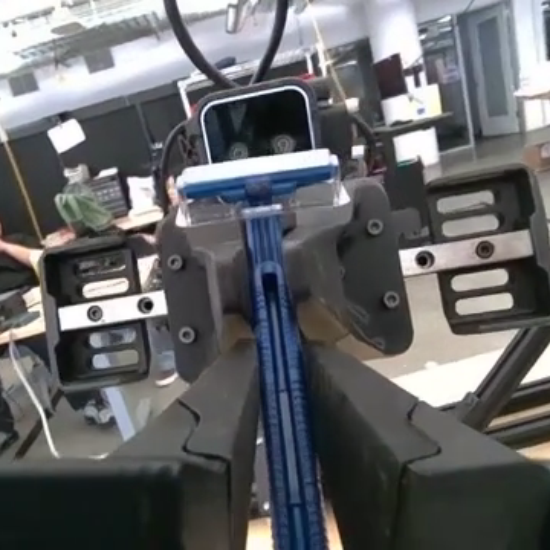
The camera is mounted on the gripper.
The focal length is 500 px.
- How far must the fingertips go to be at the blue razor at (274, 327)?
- Approx. 12 mm.
